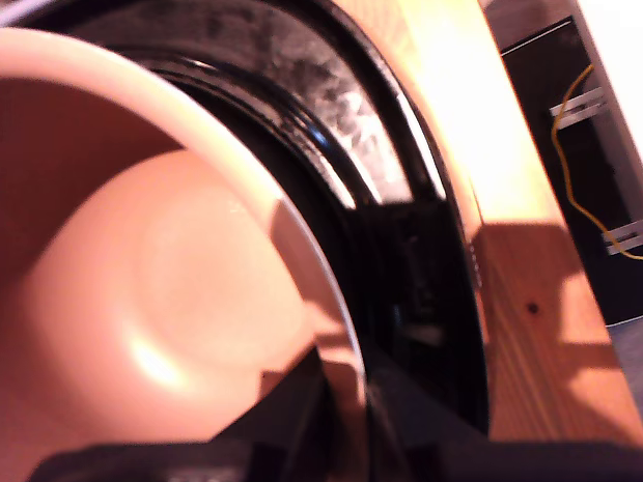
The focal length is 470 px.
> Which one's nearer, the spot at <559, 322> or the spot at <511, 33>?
The spot at <559, 322>.
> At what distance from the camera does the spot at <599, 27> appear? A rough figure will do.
10 inches.
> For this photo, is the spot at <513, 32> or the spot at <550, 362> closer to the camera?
The spot at <550, 362>.
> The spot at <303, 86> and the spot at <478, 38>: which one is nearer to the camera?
The spot at <303, 86>.
